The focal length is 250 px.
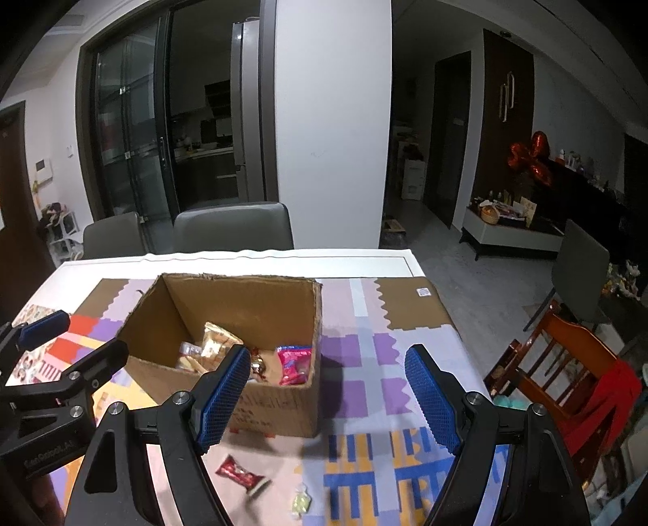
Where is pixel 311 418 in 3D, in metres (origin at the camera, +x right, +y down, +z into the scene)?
(-0.017, 0.143, 0.227)

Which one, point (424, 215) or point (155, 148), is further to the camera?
point (424, 215)

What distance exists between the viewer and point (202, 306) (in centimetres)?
33.3

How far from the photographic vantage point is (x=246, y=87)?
1091mm

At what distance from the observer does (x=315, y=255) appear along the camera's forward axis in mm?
647

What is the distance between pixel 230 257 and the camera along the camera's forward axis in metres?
0.641

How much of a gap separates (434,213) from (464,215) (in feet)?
2.597

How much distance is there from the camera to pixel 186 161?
9.248 ft

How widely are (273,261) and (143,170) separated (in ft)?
4.862

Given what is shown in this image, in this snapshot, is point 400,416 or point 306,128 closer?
point 400,416

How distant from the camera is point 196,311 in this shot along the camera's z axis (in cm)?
34.1

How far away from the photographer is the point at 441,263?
2.002 m

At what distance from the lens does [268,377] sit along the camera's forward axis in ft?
1.121

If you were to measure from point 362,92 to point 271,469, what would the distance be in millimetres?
1430

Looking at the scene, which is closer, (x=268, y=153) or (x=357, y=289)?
(x=357, y=289)

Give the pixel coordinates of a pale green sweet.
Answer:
(302, 502)

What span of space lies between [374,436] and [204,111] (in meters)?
4.062

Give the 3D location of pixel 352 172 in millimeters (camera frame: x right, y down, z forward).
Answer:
(132, -576, 1269)
